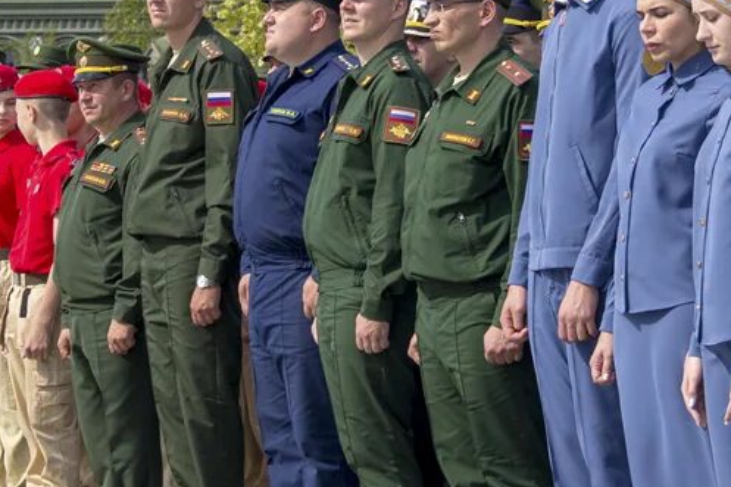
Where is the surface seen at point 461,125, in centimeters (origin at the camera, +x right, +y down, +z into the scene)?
(30, -37, 1719)

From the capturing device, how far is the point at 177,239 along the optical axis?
2020 cm

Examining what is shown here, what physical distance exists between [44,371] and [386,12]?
395 centimetres

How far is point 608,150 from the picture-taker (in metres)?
15.9

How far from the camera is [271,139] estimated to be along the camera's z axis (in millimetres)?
19318

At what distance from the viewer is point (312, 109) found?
19.3 metres

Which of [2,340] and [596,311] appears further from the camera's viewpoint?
[2,340]

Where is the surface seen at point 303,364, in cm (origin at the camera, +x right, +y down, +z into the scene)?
(-21, 42, 1903)

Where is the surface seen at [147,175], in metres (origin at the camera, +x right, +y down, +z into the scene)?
(-0.80, -0.25, 20.32)

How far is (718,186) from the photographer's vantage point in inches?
567

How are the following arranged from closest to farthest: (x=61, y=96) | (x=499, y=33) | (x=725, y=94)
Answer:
(x=725, y=94) → (x=499, y=33) → (x=61, y=96)

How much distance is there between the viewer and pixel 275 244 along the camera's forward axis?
19223 millimetres

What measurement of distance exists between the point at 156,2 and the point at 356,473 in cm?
252

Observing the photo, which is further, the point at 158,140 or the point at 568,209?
the point at 158,140

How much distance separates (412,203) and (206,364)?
2786 millimetres

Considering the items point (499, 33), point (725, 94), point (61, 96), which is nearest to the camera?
point (725, 94)

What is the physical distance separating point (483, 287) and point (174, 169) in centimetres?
341

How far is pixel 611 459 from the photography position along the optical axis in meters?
15.8

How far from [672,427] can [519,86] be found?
8.11ft

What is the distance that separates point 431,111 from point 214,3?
190 feet

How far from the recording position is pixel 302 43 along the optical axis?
19490mm

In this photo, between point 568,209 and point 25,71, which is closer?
point 568,209

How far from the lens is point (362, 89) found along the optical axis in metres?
18.4
